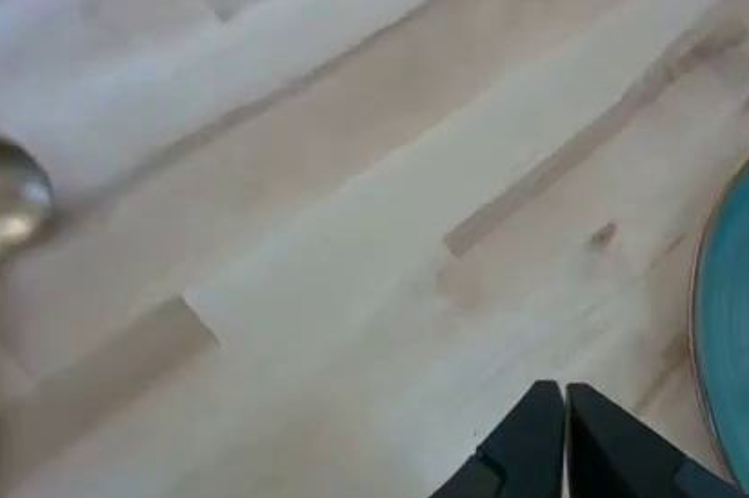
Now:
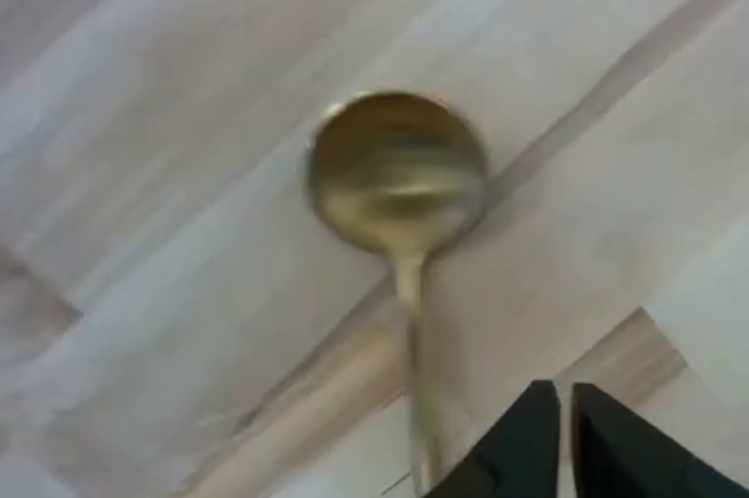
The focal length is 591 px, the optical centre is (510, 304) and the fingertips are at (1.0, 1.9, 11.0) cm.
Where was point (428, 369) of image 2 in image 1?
out of view
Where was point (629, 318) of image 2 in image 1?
[169, 304]
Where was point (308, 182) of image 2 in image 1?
out of view
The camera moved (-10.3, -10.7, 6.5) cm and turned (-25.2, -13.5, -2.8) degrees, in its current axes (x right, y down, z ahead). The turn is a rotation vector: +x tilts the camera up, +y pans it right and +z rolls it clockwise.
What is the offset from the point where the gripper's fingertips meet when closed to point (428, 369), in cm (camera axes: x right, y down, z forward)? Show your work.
Match in image 1: out of view, so can't triangulate
Depth ≈ 15.0 cm
Right of the camera = (x - centre x) × depth / focal length = (428 - 510) × 15.0 / 591 = -2.1 cm
Down from the camera = (y - centre y) × depth / focal length = (369 - 304) × 15.0 / 591 = 1.6 cm
From the fingertips = (right, down, depth) - fingertips = (-2.1, 1.6, 15.0) - (1.0, 1.9, 11.0) = (-3.1, -0.3, 4.0) cm
Is that point where the fingertips would close? no
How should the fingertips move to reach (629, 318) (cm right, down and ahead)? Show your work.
Match in image 1: (169, 304)
Lens distortion: small
With the camera's turn undone = (169, 304) rotated by (25.2, 13.5, 2.8) degrees = (319, 26)
Shift in x = 319 - 629 = -310 px
Pixels from centre = 319 - 510 = -191 px
Depth = (focal length × move right - pixels from centre × move ahead) / shift = (591 × (-10.3) - (-191) × 6.5) / (-310) = (-6087.3 - (-1241.5)) / (-310) = -4845.8 / (-310) = 15.6 cm
Right of the camera = (x - centre x) × depth / focal length = (629 - 510) × 15.6 / 591 = 3.1 cm
Down from the camera = (y - centre y) × depth / focal length = (318 - 304) × 15.6 / 591 = 0.4 cm
From the fingertips = (right, down, depth) - fingertips = (3.1, 0.4, 15.6) - (1.0, 1.9, 11.0) = (2.1, -1.5, 4.6) cm
Is that point where the fingertips would close? no
